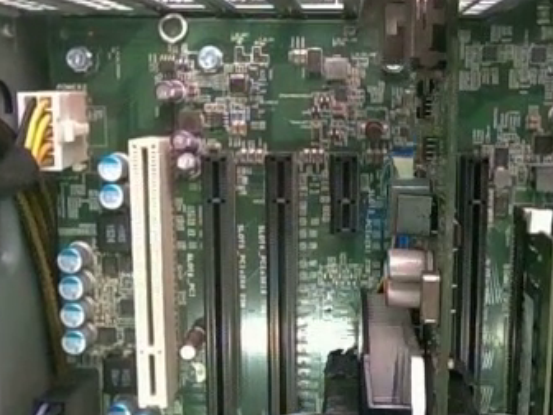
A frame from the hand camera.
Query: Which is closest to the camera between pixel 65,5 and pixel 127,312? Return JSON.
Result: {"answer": "pixel 65,5"}
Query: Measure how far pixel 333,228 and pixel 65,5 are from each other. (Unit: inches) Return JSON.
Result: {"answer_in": 4.0}
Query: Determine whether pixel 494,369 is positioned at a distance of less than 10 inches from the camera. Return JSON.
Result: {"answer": true}
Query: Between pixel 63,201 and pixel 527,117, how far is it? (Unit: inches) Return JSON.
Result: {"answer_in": 6.0}
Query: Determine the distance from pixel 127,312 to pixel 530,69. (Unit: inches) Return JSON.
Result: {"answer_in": 6.1}
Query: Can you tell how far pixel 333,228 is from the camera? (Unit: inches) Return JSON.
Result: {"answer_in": 8.0}
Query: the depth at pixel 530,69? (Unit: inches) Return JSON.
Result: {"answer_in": 7.7}
